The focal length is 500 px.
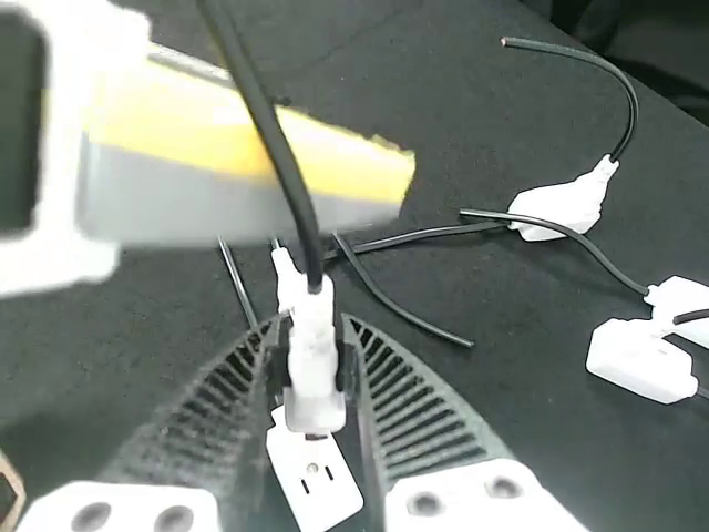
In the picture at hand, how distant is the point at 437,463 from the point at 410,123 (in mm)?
306

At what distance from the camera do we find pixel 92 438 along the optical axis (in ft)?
0.787

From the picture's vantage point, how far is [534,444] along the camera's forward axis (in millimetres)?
264

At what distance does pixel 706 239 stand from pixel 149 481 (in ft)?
1.259

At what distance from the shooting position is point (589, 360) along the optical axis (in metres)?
0.286

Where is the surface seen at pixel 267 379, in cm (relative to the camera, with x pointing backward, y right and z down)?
(-10.9, -1.7, 2.6)

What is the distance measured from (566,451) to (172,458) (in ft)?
0.791

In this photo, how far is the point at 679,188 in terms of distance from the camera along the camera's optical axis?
361 millimetres

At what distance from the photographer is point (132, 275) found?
0.923 feet

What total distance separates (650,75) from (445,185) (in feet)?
0.862

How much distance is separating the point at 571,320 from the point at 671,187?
0.145 metres

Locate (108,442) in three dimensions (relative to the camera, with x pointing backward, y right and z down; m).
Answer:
(-0.240, -0.114, 0.087)

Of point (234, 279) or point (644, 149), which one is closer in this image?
point (234, 279)

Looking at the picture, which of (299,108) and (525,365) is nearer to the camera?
(525,365)

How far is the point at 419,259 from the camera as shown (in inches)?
12.13

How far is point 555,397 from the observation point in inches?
10.92

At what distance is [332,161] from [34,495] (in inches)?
8.84

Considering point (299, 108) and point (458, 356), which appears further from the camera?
point (299, 108)

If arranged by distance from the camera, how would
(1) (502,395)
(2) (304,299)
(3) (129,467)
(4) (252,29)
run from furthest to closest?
(4) (252,29), (1) (502,395), (2) (304,299), (3) (129,467)

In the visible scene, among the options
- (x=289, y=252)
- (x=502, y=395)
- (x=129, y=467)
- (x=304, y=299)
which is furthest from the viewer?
(x=289, y=252)

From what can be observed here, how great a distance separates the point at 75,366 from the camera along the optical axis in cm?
25.5

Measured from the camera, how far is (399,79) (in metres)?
0.379

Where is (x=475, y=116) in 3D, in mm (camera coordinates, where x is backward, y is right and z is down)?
(-370, 94, -104)
